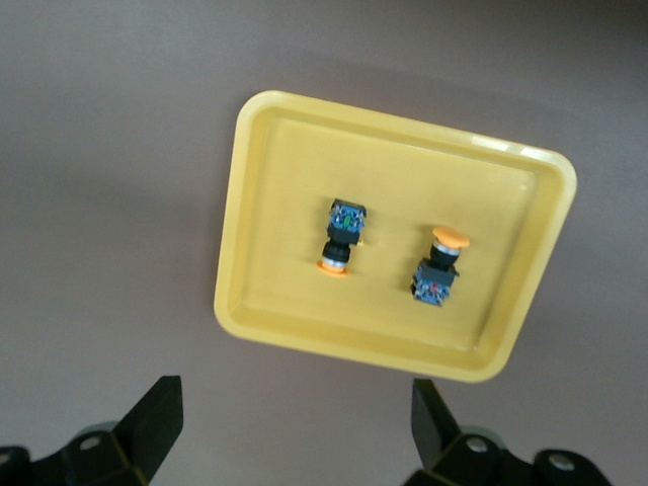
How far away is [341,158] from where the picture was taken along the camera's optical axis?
0.402m

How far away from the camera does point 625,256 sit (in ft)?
1.387

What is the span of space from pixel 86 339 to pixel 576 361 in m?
0.596

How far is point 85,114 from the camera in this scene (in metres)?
0.397

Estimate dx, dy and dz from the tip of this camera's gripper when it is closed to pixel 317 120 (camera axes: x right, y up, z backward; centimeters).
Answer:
(0.2, 18.1, -21.9)

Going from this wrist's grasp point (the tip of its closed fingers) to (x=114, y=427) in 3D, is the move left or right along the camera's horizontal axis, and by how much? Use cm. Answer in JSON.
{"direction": "left", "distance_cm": 5.1}

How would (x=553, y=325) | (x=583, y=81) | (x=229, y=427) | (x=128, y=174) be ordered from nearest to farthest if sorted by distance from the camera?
(x=583, y=81), (x=128, y=174), (x=553, y=325), (x=229, y=427)

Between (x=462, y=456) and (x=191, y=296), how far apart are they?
404mm

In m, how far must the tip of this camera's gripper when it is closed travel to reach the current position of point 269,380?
0.347

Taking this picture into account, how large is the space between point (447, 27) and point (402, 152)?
0.391ft

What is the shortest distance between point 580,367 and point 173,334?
19.38 inches

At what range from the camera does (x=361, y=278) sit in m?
0.443

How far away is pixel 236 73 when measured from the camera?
380 mm

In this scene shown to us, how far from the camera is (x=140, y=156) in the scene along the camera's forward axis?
409 mm

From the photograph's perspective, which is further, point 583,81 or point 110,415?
point 110,415

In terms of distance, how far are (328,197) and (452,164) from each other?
0.131 metres

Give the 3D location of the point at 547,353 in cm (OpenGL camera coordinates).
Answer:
(26.2, -13.0, -46.2)

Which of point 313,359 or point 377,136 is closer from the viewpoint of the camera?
point 377,136

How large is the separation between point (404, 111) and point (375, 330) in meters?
0.246

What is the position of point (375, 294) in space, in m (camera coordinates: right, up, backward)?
(0.055, -0.057, -0.448)

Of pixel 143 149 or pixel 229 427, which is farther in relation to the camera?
pixel 229 427

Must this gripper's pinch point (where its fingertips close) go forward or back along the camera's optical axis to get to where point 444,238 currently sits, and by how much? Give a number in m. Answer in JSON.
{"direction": "forward", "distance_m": 0.232}

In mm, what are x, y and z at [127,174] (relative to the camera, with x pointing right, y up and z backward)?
(-213, 75, -415)

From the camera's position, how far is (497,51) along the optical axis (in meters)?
0.366

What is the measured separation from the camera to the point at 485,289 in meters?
0.440

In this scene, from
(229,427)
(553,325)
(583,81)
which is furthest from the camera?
(229,427)

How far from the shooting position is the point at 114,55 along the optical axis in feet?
1.243
